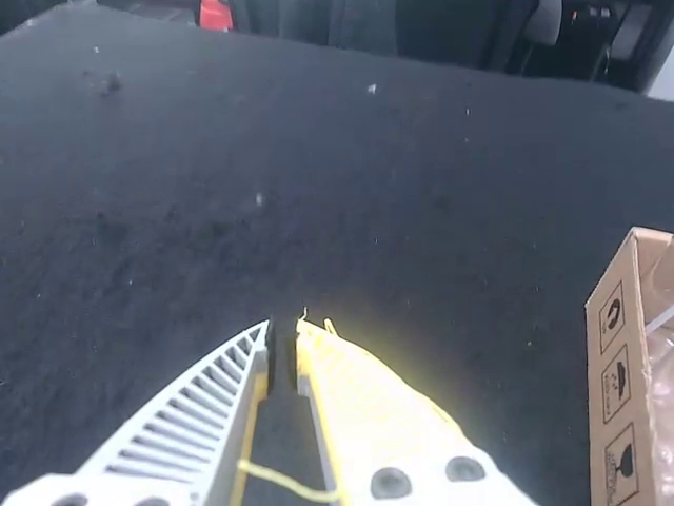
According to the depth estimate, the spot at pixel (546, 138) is 328 millimetres from the camera.
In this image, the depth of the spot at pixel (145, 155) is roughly 324 millimetres.
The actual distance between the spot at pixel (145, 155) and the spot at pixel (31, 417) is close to 182 millimetres.
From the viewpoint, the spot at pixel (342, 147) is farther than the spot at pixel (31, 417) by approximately 127 millimetres.
